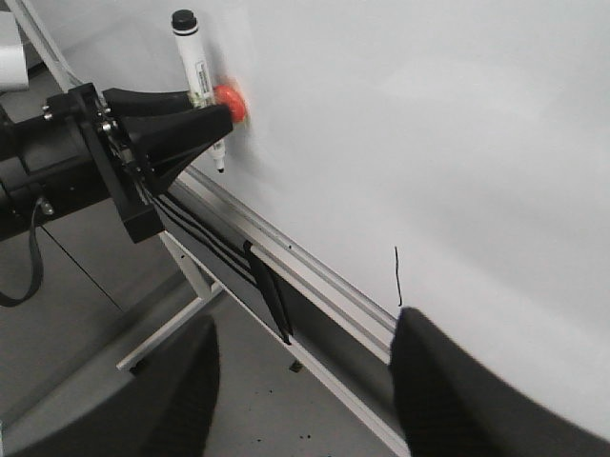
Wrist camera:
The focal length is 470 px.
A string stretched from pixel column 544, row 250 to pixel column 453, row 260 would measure 60 mm.
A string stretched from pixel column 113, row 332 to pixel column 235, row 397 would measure 403 mm.
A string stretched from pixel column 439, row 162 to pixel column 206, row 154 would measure 293 mm.
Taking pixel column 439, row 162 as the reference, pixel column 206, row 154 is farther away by 241 mm.
